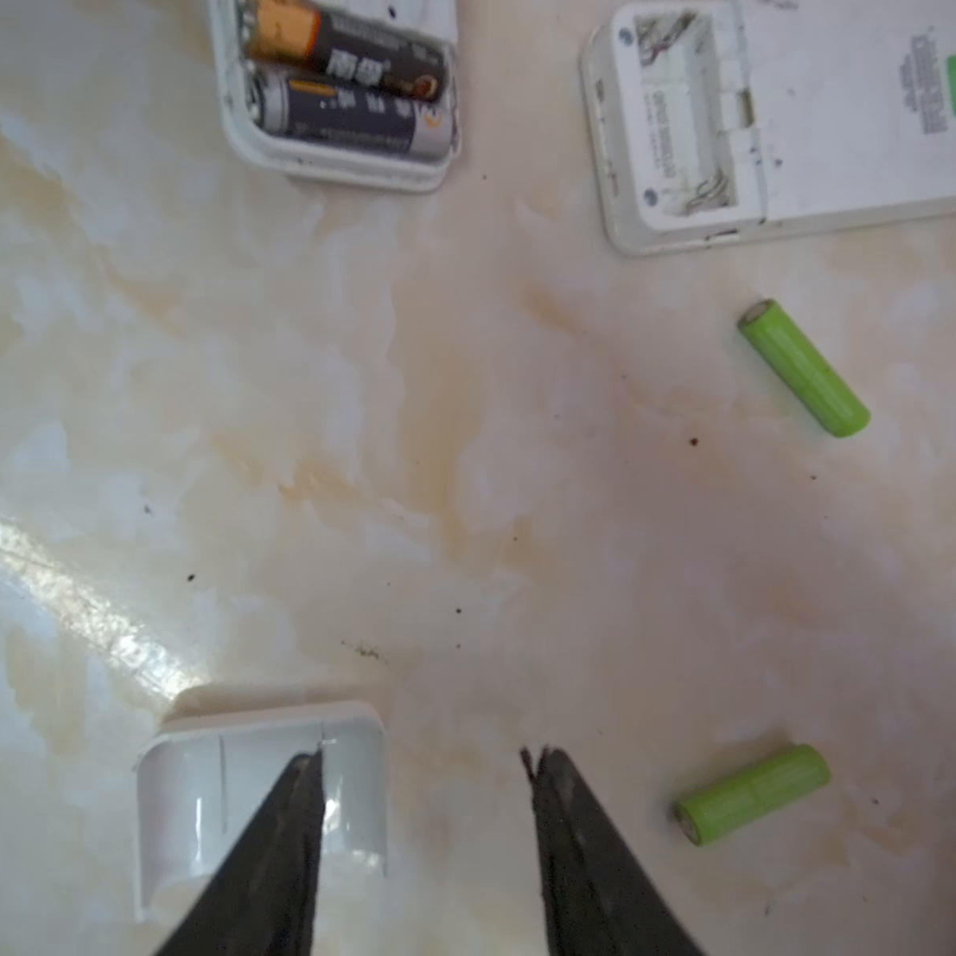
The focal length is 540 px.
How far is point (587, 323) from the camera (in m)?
0.143
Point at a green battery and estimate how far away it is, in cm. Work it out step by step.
Location: (802, 370)
Endpoints: (750, 307), (857, 432)
Size in the image = sqrt((857 - 750)^2 + (432 - 307)^2) = 165 px
Real size ≈ 4.5 cm
Depth = focal length * real size / size in the image = 540 * 4.5 / 165 = 14.7 cm
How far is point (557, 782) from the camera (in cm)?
7.8
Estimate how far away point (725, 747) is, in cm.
15.2
